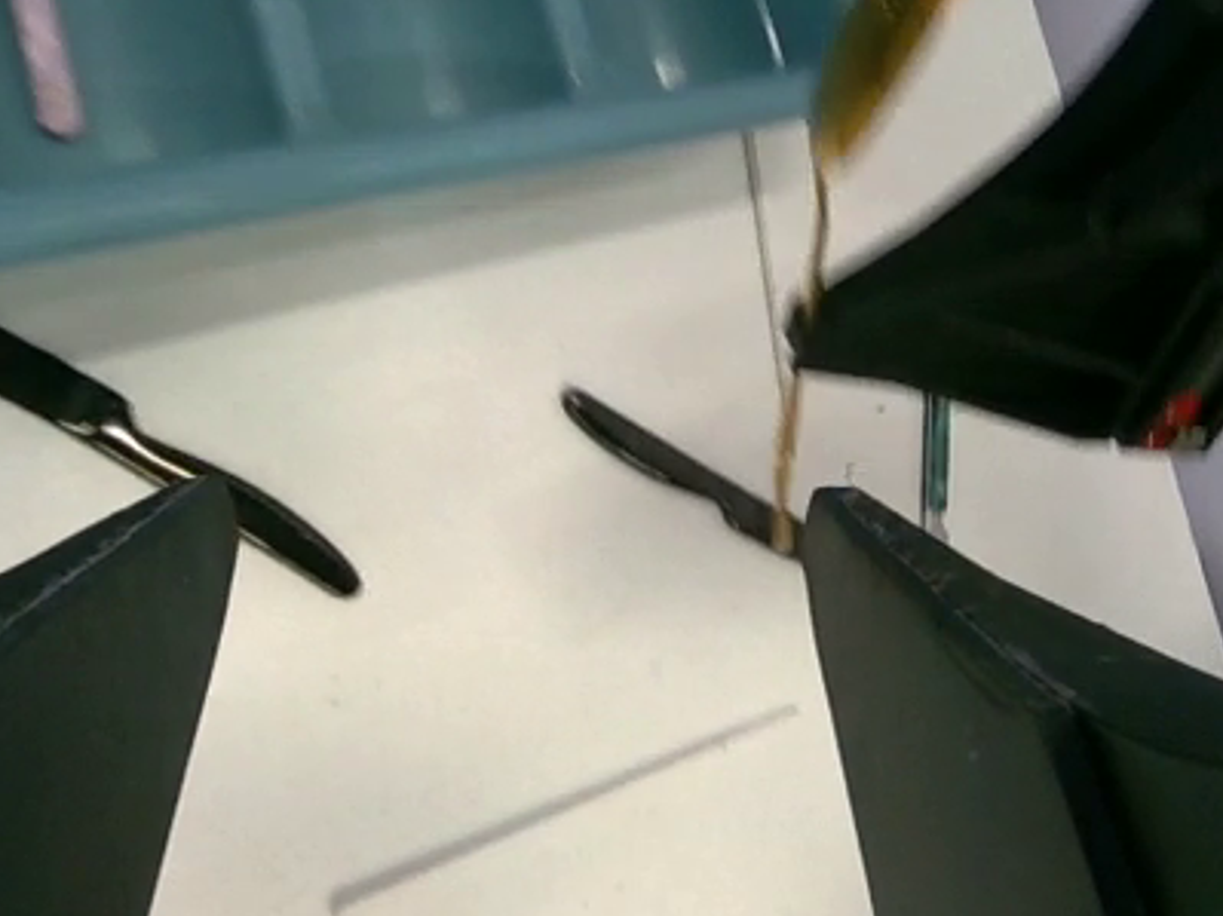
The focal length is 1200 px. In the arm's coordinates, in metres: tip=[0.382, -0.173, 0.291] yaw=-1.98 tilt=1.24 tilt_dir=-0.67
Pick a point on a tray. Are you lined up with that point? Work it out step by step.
Tray: at (274, 154)
Spot straight below the gripper: (3, 614)
Gap right in the image ≈ 0.035 m
Gap up in the image ≈ 0.123 m
Image right, in the arm's axes = (cos(yaw), sin(yaw)) = (cos(-1.98), sin(-1.98)) = (-0.398, -0.917)
Image up, in the arm's axes = (-sin(yaw), cos(yaw)) = (0.917, -0.398)
Move = gap right * image right + gap up * image up = 0.035 * (-0.398, -0.917) + 0.123 * (0.917, -0.398) = (0.099, -0.081) m
Target = tip + move = (0.382, -0.173) + (0.099, -0.081) = (0.481, -0.254) m
Distance to move = sqrt(0.099^2 + (-0.081)^2) = 0.128 m
Lined up (within 0.02 m)? 0.128 >= 0.02, so no
